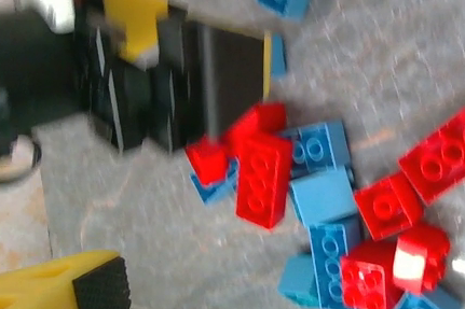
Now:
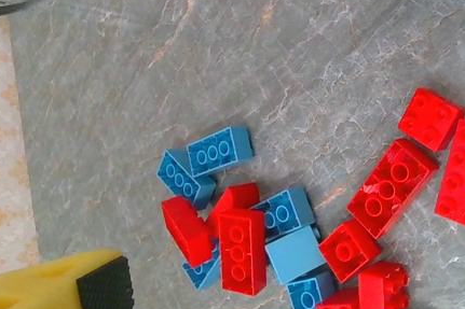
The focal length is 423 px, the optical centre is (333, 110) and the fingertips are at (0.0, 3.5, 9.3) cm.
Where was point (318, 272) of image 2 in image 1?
[347, 219]
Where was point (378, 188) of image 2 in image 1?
[442, 149]
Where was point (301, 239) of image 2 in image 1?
[335, 184]
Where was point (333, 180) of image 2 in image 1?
[381, 121]
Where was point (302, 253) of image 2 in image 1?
[333, 198]
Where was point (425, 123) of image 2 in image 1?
out of view
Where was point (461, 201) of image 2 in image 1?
out of view
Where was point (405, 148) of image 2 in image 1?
out of view
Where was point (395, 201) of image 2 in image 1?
[461, 168]
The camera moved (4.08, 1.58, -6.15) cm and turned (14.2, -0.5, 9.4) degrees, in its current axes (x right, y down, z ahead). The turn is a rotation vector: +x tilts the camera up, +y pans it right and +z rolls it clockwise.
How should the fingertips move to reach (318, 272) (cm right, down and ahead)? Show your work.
Same point in image 1: (347, 219)
Lens distortion: small
With the camera's turn undone = (347, 219) rotated by (-14.2, 0.5, -9.4) degrees = (381, 336)
Parallax in y = 336 - 272 = 64 px
Pixels from centre = 336 - 110 = 226 px
Depth = (focal length * move down - pixels from centre * move ahead) / parallax = (423 * 1.58 - 226 * (-6.15)) / 64 = (668.34 - (-1389.9)) / 64 = 2058.24 / 64 = 32.2 cm
Right of the camera = (x - centre x) * depth / focal length = (318 - 333) * 32.2 / 423 = -1.1 cm
Down from the camera = (y - centre y) * depth / focal length = (272 - 110) * 32.2 / 423 = 12.3 cm
Offset = (right, down, depth) - fingertips = (-1.1, 12.3, 32.2) - (0.0, 3.5, 9.3) = (-1.1, 8.8, 22.9) cm
Between the fingers? no
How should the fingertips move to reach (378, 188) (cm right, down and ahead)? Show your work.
Same point in image 1: (442, 149)
Lens distortion: small
With the camera's turn undone = (442, 149) rotated by (-14.2, 0.5, -9.4) degrees = (466, 239)
Parallax in x = 466 - 378 = 88 px
Pixels from centre = 466 - 333 = 133 px
Depth = (focal length * move right - pixels from centre * move ahead) / parallax = (423 * 4.08 - 133 * (-6.15)) / 88 = (1725.84 - (-817.95)) / 88 = 2543.79 / 88 = 28.9 cm
Right of the camera = (x - centre x) * depth / focal length = (378 - 333) * 28.9 / 423 = 3.1 cm
Down from the camera = (y - centre y) * depth / focal length = (188 - 110) * 28.9 / 423 = 5.3 cm
Offset = (right, down, depth) - fingertips = (3.1, 5.3, 28.9) - (0.0, 3.5, 9.3) = (3.1, 1.8, 19.6) cm
Between the fingers? no
